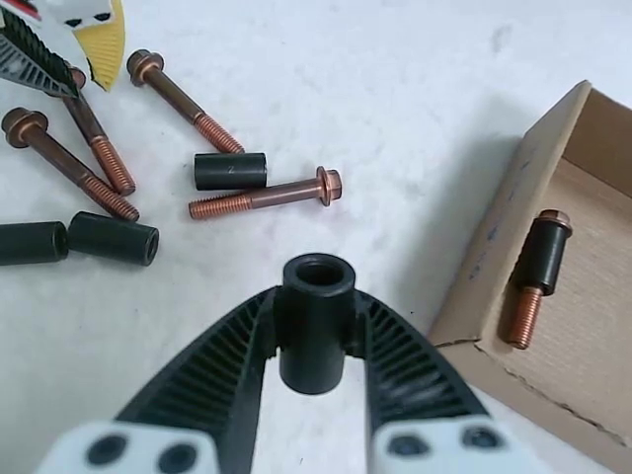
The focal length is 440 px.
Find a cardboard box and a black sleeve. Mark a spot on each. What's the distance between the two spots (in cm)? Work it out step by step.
Cardboard box: pixel (494, 268), depth ~ 18.5 cm
Black sleeve: pixel (228, 171), depth ~ 20.4 cm
Gap across the image ~ 12.2 cm
Depth gap = 20.4 - 18.5 = 1.9 cm
Total distance = sqrt(gap across the image**2 + depth gap**2) = sqrt(12.2**2 + 1.9**2) = 12.3 cm
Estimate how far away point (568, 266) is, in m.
0.235
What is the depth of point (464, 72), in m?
0.268
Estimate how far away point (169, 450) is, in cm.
7.2
